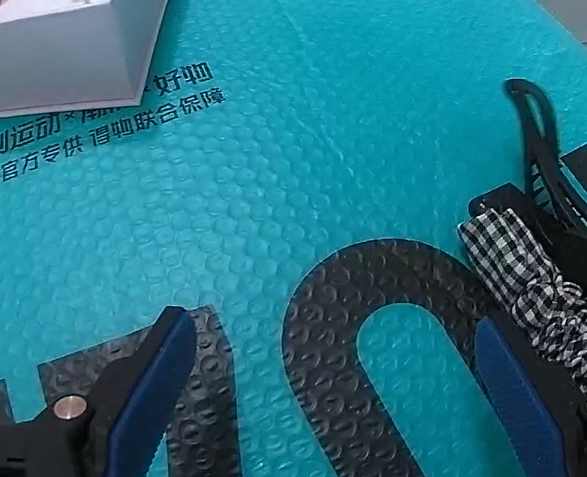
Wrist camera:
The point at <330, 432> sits 0.138 meters from the camera.
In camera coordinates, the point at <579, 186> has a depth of 0.187 meters.
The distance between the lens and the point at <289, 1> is 0.245 meters.
